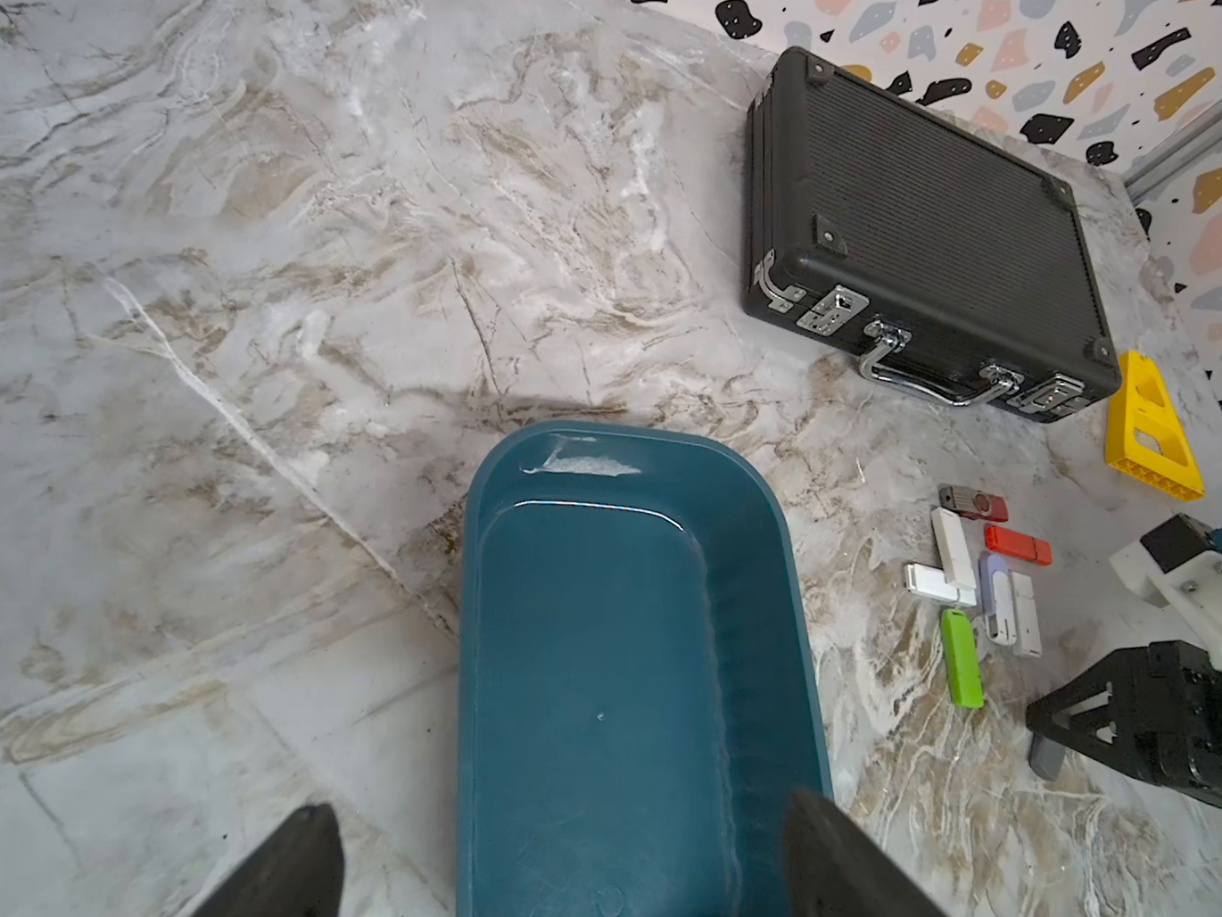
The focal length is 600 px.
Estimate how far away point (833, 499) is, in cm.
40.1
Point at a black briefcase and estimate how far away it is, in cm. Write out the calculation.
Position in the image: (916, 247)
Opposite edges: (749, 168), (1116, 356)
Size in the image = sqrt((1116 - 749)^2 + (356 - 168)^2) = 412 px
Actual size ≈ 30.7 cm
Depth = focal length * actual size / size in the image = 600 * 30.7 / 412 = 44.7 cm
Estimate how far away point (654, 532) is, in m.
0.344
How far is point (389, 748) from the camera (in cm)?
27.2
